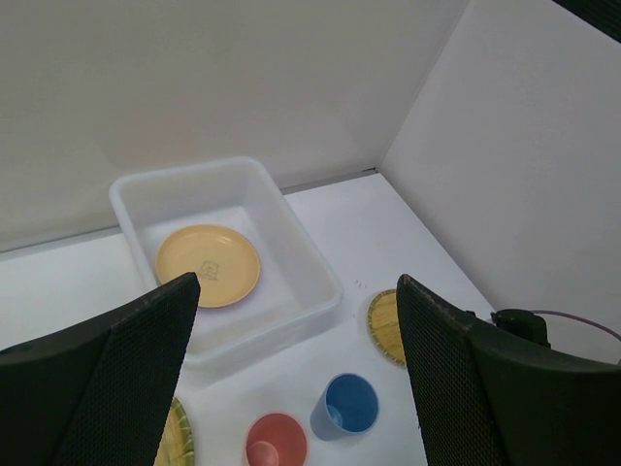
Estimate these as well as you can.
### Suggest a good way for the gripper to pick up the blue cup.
Put one finger inside the cup and one outside, then pinch the wall gently near the rim.

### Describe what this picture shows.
Two dark gripper fingers are above a white table holding a white bin with a tan plate inside, a blue cup, a reddish cup and round yellowish woven-looking items.

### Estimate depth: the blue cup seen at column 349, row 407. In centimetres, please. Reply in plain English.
The z-distance from the camera to the blue cup seen at column 349, row 407 is 62.3 centimeters.

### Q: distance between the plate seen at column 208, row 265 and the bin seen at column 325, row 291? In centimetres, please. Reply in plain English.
Straight-line distance, the plate seen at column 208, row 265 to the bin seen at column 325, row 291: 24.4 centimeters.

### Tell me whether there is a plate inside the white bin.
Yes, there is.

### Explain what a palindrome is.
A palindrome is a word or phrase that reads the same forwards and backwards, such as "level".

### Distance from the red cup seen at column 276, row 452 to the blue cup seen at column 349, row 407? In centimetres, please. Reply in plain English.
From the blue cup seen at column 349, row 407 to the red cup seen at column 276, row 452 it is 13.5 centimeters.

